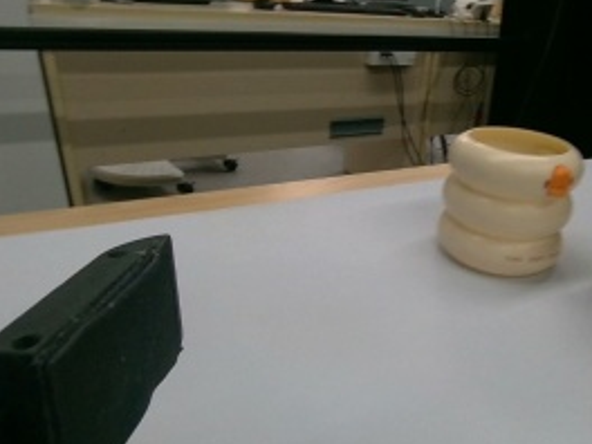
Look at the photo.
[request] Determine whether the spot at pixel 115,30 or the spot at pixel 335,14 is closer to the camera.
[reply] The spot at pixel 115,30
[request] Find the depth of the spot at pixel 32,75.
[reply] 50.1 in
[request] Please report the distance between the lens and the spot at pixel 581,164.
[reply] 13.4 in
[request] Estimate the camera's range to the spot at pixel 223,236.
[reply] 16.8 in
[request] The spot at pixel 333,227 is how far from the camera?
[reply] 17.6 in
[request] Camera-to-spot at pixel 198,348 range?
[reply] 11.6 in
